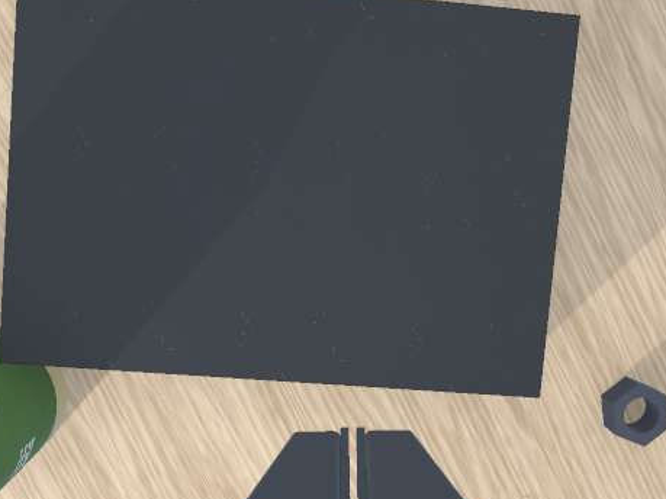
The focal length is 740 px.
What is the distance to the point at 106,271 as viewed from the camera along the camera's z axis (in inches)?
11.30

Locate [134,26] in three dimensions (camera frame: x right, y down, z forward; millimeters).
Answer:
(-75, -84, 279)

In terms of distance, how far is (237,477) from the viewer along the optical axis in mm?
341

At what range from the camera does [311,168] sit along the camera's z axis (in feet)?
0.94

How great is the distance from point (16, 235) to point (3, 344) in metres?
0.04

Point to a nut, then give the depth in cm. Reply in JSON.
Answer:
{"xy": [649, 419], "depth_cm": 34.0}

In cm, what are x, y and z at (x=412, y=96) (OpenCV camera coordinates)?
(3.1, -6.0, 28.6)

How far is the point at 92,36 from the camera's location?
27.9 centimetres

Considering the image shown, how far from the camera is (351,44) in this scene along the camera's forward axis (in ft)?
0.93

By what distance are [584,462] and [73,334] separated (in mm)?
237

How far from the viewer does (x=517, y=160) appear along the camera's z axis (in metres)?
0.29

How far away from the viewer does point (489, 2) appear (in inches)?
12.85

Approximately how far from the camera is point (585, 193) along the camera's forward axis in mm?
336

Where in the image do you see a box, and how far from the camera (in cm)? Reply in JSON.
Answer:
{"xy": [282, 182], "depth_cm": 28.7}

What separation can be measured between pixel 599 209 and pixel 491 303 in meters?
0.08
